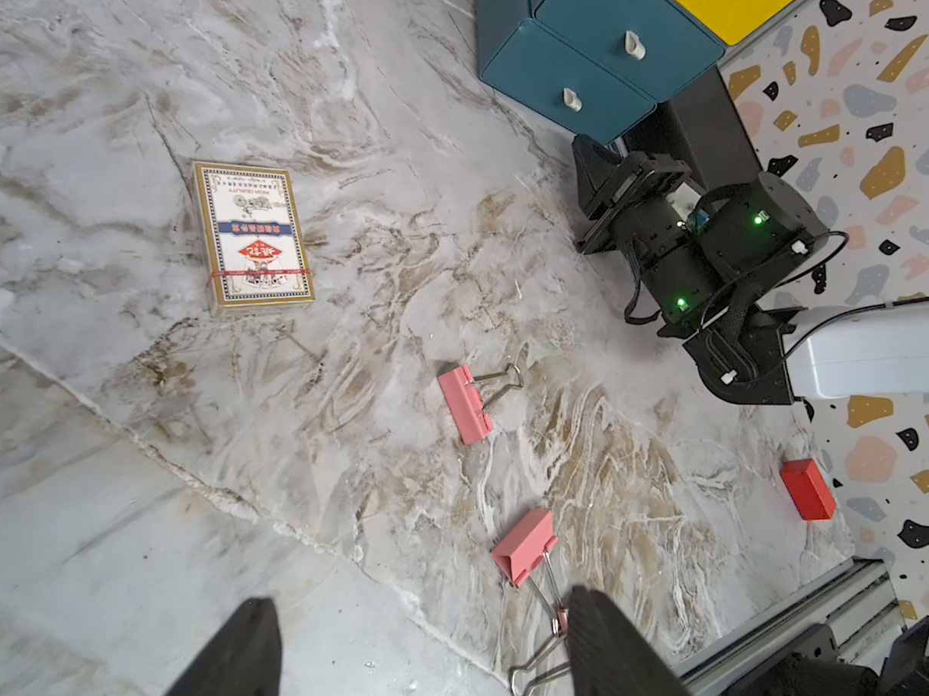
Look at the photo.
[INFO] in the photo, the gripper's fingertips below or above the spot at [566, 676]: Above.
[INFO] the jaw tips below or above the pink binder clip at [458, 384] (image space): Below.
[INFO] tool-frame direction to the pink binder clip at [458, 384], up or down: Down.
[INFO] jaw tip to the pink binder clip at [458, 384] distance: 27.0cm.
